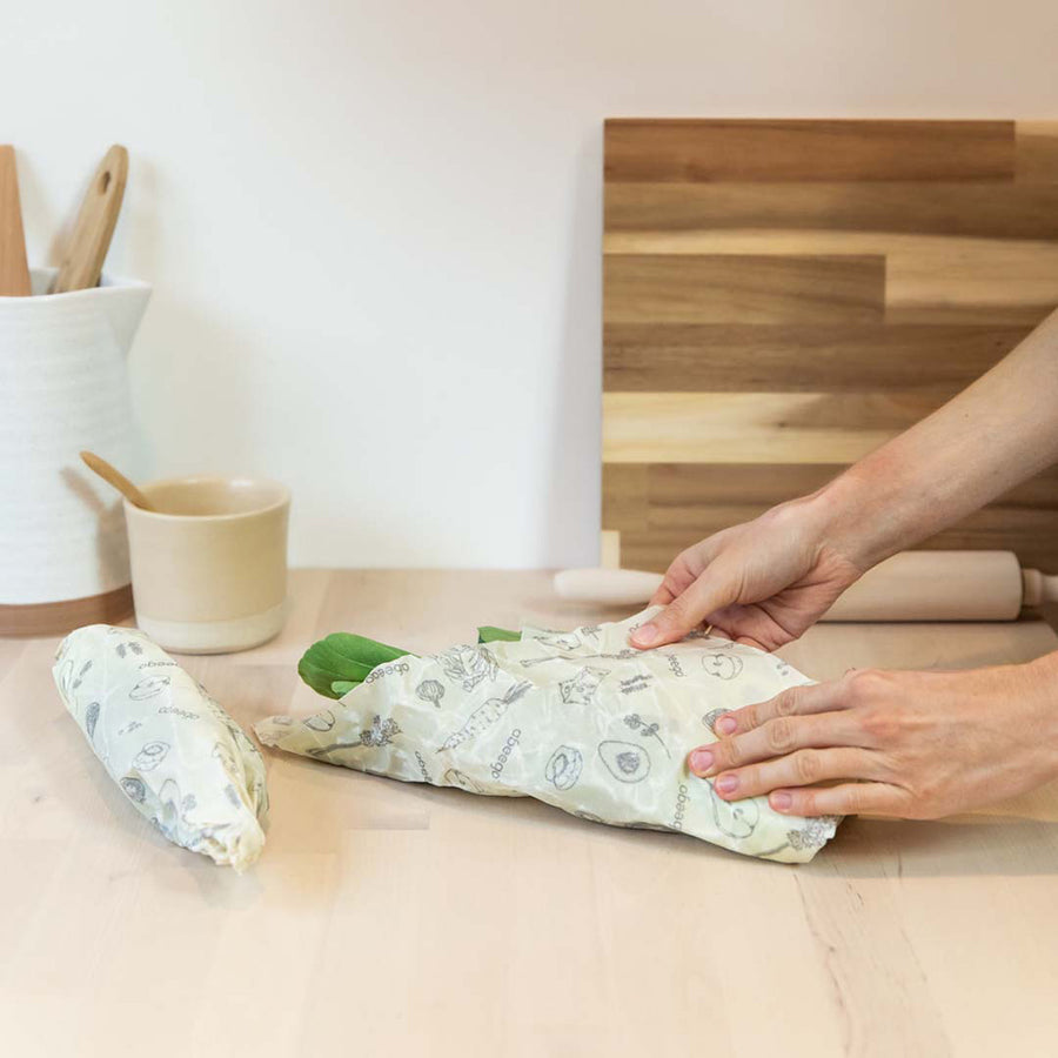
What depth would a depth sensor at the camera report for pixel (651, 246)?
roughly 1.52 meters
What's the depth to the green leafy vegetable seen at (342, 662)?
roughly 1.35 meters
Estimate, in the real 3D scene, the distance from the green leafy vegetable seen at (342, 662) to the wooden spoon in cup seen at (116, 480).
roughly 0.21 meters
